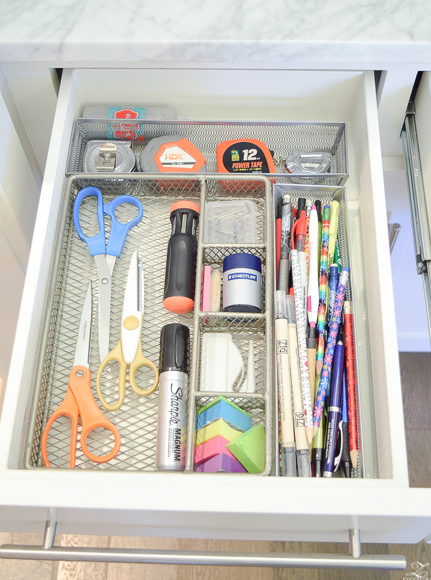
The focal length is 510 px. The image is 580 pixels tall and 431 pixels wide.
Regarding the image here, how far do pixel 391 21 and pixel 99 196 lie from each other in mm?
448

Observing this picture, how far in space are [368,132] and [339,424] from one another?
1.22 feet

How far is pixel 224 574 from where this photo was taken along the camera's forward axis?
1.08m

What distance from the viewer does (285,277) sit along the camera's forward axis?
2.18 feet

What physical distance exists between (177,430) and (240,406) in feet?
0.29

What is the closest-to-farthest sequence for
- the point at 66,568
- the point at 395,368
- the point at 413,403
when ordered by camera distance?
the point at 395,368 → the point at 66,568 → the point at 413,403

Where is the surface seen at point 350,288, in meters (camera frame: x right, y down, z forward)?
(0.17, 0.00, 0.64)

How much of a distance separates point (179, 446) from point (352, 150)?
1.61 feet

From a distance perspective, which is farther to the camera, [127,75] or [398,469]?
[127,75]

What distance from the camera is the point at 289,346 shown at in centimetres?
59

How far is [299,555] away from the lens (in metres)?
0.48

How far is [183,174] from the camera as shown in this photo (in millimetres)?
700

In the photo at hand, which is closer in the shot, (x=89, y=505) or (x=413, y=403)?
(x=89, y=505)

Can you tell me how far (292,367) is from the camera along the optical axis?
1.90ft

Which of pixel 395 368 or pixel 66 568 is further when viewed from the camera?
pixel 66 568

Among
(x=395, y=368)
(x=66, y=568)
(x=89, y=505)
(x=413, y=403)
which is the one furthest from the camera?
(x=413, y=403)

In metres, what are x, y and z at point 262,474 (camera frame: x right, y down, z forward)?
(0.05, 0.18, 0.50)

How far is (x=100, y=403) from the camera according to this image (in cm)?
60

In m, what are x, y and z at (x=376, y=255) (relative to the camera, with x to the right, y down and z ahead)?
(0.19, -0.04, 0.59)

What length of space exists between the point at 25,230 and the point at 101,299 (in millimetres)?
186

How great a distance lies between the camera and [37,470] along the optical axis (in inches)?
19.3

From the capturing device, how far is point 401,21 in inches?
25.7

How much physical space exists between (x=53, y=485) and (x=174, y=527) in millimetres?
154
